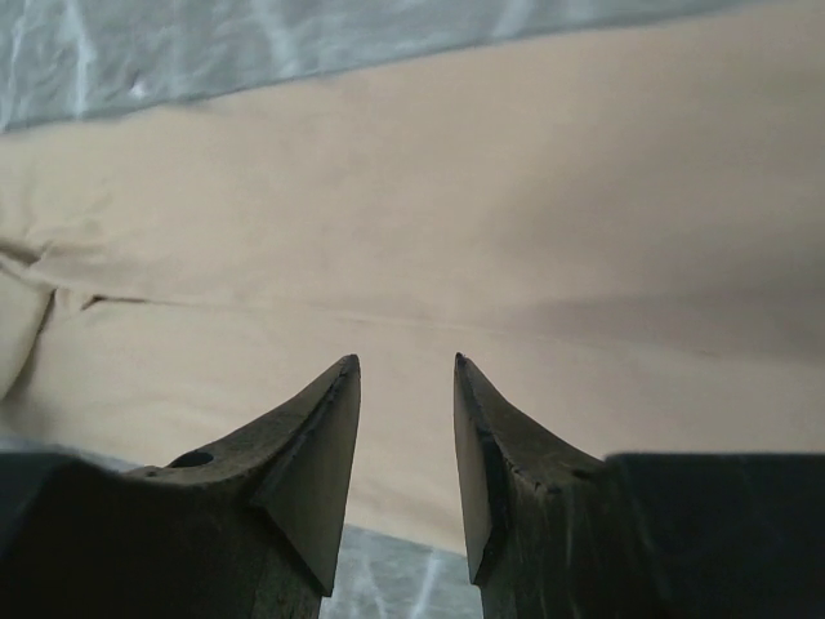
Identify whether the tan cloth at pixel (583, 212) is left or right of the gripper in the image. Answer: right
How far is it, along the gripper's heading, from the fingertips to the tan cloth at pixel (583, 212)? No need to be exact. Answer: around 6 cm
